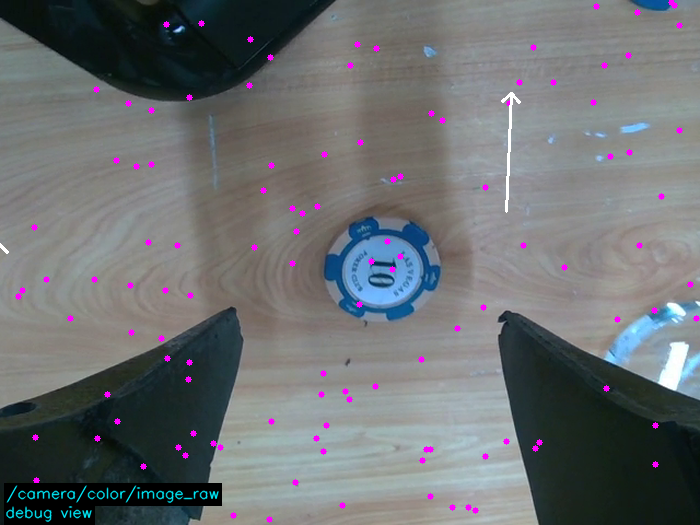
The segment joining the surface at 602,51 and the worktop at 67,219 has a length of 6.8 in.
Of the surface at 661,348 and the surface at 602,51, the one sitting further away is the surface at 661,348.
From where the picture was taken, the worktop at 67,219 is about 6.1 in away.
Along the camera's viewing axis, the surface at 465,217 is 6.2 in out.
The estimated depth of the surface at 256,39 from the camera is 4.6 in.
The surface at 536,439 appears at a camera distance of 4.5 in.
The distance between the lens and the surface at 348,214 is 6.2 in.
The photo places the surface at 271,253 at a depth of 6.4 in.
